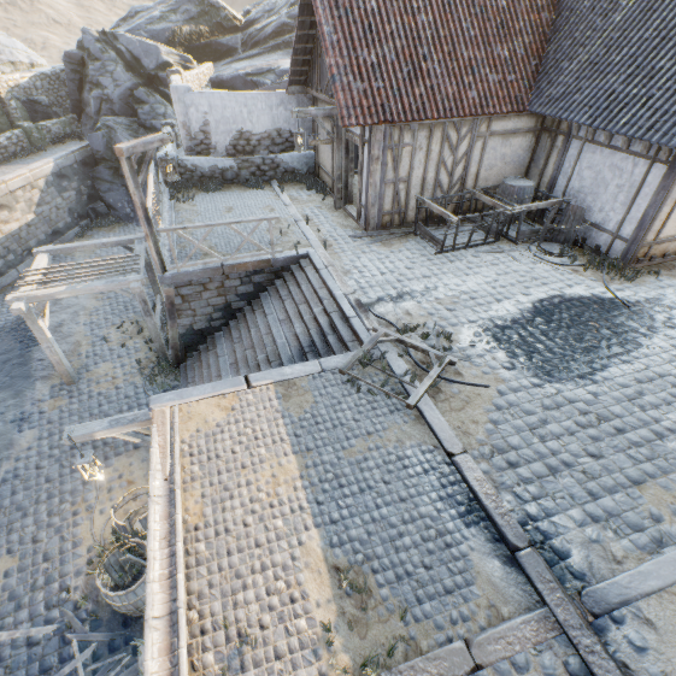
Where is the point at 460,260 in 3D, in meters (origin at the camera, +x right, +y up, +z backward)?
(3.27, 2.04, -10.59)

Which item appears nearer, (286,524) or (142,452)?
(286,524)

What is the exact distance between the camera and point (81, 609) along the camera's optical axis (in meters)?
6.80

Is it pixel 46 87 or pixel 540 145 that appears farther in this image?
pixel 46 87

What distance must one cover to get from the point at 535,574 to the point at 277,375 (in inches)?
188

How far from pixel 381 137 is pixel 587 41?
5741 mm

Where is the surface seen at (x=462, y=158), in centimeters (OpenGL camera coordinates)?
(352, 509, -1141)

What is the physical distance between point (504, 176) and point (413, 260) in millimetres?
4525

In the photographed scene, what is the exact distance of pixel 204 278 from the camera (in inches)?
410

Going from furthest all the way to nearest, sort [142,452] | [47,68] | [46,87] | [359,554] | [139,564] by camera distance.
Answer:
1. [47,68]
2. [46,87]
3. [142,452]
4. [139,564]
5. [359,554]

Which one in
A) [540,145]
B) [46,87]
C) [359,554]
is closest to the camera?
[359,554]

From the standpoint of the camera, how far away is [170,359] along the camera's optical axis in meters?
12.0

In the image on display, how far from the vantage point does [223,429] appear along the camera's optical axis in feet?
20.1

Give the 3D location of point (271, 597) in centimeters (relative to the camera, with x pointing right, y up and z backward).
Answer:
(-77, -299, -428)

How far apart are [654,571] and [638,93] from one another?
9.59 meters

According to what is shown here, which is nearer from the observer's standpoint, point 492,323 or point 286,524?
point 286,524

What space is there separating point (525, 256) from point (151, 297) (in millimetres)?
13246

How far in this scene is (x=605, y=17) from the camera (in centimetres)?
1036

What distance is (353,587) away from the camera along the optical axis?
433 centimetres

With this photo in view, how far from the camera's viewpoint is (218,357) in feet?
35.1

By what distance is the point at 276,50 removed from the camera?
2432 cm

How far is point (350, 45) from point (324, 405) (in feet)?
30.0

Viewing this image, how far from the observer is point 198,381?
422 inches
